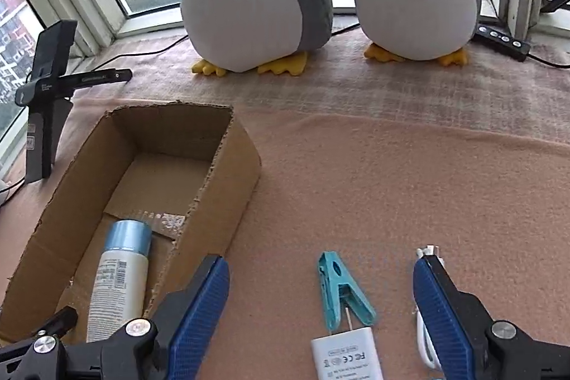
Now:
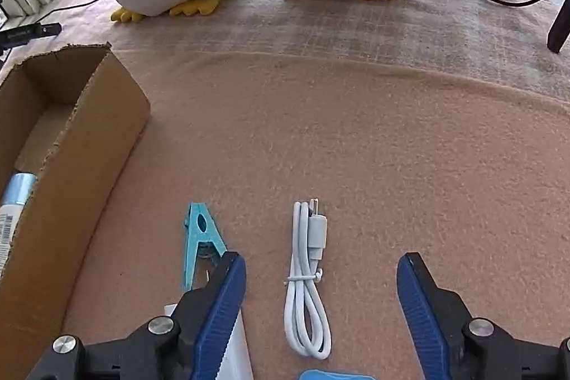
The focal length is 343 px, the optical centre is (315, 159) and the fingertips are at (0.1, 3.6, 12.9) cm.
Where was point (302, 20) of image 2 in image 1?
[390, 85]
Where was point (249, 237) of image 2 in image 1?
[375, 279]
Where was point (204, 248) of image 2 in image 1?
[341, 289]
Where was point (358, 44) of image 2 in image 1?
[443, 110]
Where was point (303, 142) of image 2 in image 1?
[412, 199]
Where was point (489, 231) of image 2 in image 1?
[558, 263]
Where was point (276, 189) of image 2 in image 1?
[393, 238]
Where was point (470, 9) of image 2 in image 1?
[528, 72]
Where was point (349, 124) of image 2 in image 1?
[447, 183]
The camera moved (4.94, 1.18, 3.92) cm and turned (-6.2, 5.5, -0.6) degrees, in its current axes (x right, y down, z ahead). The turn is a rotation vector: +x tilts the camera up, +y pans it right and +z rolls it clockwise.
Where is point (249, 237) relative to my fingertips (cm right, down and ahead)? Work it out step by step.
Match in image 1: (375, 279)
Lens distortion: small
With the camera's turn undone = (375, 279) rotated by (6.2, -5.5, 0.6) degrees = (339, 238)
Parallax in x = 339 - 249 = 90 px
Pixels from centre = 339 - 315 = 24 px
Depth = (focal length × move right - pixels from centre × move ahead) / parallax = (343 × 4.94 - 24 × 3.92) / 90 = (1694.42 - 94.08) / 90 = 1600.34 / 90 = 17.8 cm
Right of the camera ≈ -3.6 cm
Down from the camera ≈ 4.2 cm
From the fingertips = (right, down, depth) - fingertips = (-3.6, 4.2, 17.8) - (0.1, 3.6, 12.9) = (-3.7, 0.6, 4.9) cm
Between the fingers? no
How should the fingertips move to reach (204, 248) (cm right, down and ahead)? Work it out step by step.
Match in image 1: (341, 289)
Lens distortion: too large to triangulate
Depth by eye ≈ 16.0 cm
Right of the camera ≈ -5.5 cm
Down from the camera ≈ 4.4 cm
From the fingertips = (right, down, depth) - fingertips = (-5.5, 4.4, 16.0) - (0.1, 3.6, 12.9) = (-5.6, 0.8, 3.1) cm
Between the fingers? no
